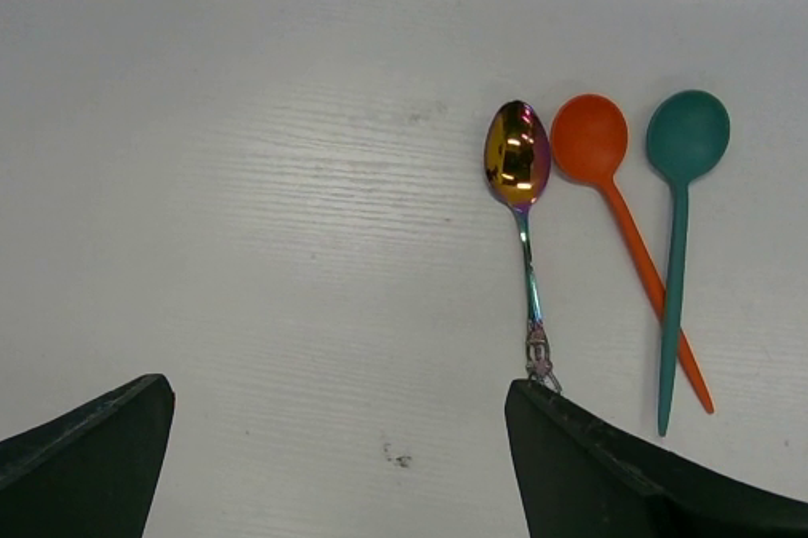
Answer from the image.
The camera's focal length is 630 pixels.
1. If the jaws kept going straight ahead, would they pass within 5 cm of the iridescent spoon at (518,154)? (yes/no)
no
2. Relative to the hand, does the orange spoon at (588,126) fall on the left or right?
right
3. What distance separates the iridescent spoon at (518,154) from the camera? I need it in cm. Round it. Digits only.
31
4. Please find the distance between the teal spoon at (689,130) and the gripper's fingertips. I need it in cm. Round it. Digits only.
26
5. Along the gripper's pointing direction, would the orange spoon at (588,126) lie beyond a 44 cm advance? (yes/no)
no
